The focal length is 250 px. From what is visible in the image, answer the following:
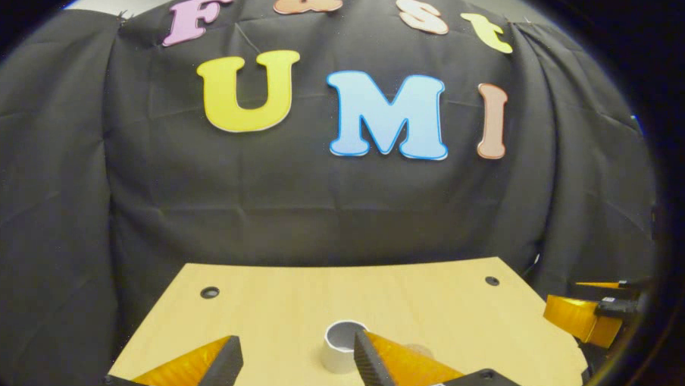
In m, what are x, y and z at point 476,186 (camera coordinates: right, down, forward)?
(0.562, -0.047, 0.887)

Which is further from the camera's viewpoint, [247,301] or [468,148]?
[468,148]

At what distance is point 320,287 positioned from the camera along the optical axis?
68.9 cm

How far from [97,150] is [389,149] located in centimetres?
116.9

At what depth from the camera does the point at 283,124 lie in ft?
2.554

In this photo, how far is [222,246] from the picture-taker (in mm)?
813

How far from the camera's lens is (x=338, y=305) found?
61.0 cm

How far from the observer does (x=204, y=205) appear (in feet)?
2.558

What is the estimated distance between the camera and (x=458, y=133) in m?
0.822

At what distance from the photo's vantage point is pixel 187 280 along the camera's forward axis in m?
0.609

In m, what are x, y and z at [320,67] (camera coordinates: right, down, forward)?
(-0.052, -0.508, 0.749)

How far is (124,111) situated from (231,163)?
0.585 metres

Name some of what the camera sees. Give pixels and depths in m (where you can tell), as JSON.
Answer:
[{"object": "white cup", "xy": [343, 344]}, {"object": "black cloth wall", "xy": [276, 199], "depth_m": 0.816}, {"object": "wooden desktop", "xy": [261, 312], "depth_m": 0.542}]

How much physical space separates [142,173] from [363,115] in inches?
34.32

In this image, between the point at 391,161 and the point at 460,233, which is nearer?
the point at 391,161

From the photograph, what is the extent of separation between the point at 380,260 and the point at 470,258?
0.449m

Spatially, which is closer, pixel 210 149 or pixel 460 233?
pixel 210 149

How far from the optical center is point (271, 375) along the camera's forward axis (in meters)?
0.349
